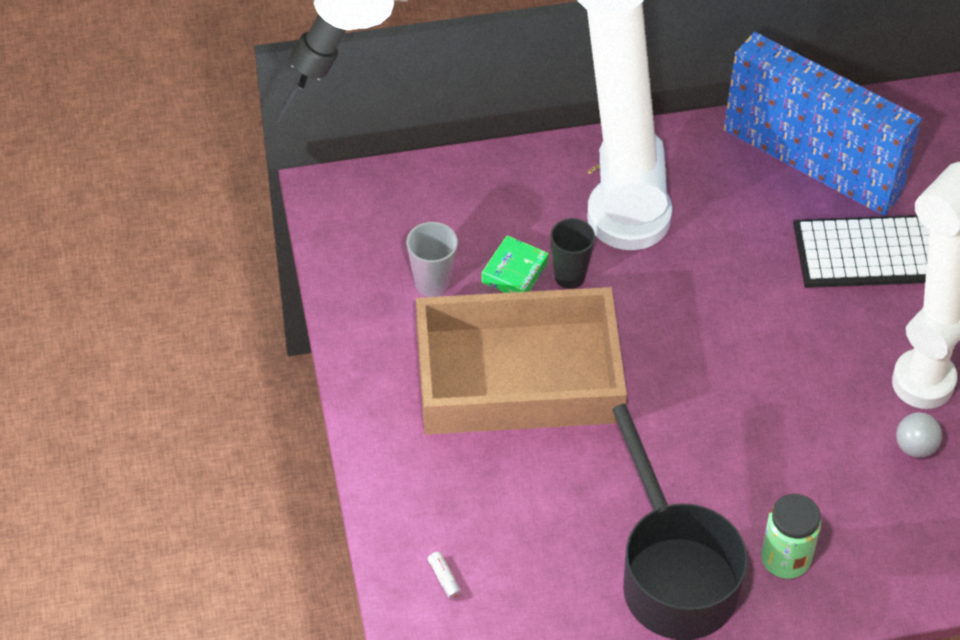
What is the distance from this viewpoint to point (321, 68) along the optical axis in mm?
3217

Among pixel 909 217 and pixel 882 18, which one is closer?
pixel 909 217

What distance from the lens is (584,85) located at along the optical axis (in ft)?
12.26

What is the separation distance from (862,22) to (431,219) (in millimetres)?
846

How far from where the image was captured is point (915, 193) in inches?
140.05

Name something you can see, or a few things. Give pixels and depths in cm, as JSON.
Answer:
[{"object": "keyboard", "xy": [862, 251], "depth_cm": 346.4}]

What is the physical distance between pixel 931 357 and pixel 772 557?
15.38 inches

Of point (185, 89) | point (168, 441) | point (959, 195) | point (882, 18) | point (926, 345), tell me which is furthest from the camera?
point (185, 89)

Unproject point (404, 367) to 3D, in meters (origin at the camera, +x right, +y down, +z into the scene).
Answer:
(-0.116, 0.073, 3.344)

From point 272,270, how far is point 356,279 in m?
0.91

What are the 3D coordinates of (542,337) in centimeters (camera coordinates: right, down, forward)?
(9.7, 2.7, 337.6)

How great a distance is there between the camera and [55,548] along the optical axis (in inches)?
155.43

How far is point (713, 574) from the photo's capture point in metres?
3.13

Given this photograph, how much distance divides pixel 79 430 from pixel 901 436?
1.63 metres

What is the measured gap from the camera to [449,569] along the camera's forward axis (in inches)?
122.79

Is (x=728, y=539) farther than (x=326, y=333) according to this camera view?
No

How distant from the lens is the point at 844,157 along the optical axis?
11.453 ft

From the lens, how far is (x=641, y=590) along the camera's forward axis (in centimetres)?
301.4
